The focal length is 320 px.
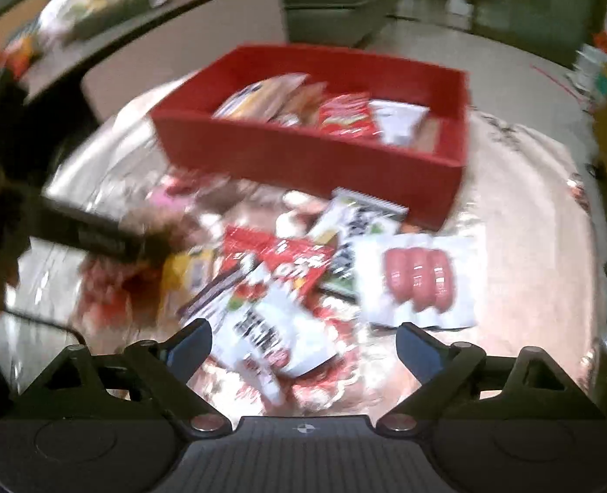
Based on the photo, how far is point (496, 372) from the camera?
0.074 meters

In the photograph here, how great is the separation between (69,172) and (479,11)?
6.343 feet

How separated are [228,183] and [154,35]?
0.350 metres

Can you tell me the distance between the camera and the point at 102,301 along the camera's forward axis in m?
0.238

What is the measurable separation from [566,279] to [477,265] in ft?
0.297

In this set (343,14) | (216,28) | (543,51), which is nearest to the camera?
(216,28)

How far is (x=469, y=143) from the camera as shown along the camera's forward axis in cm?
30.9

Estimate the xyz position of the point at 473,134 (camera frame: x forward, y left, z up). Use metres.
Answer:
(0.319, -0.193, 0.128)

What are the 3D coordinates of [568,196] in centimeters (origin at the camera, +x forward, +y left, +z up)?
(25.6, -28.0, 5.4)

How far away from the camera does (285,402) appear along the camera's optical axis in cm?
18.5

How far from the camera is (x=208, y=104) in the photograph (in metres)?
0.338

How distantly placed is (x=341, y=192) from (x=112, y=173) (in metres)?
0.272

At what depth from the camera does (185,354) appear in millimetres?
100

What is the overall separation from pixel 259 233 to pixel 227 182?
0.315 ft

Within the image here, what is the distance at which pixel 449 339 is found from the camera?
0.196 meters

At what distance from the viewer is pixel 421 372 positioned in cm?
10.1

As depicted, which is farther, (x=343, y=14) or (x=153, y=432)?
(x=343, y=14)

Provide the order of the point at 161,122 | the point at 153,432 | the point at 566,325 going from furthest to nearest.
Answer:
the point at 161,122 → the point at 566,325 → the point at 153,432

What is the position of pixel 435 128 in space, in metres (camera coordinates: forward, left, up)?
(0.322, -0.145, 0.131)

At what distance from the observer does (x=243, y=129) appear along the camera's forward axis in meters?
0.240

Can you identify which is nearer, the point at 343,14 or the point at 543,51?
the point at 343,14

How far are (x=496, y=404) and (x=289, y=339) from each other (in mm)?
137

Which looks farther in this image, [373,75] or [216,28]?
[216,28]
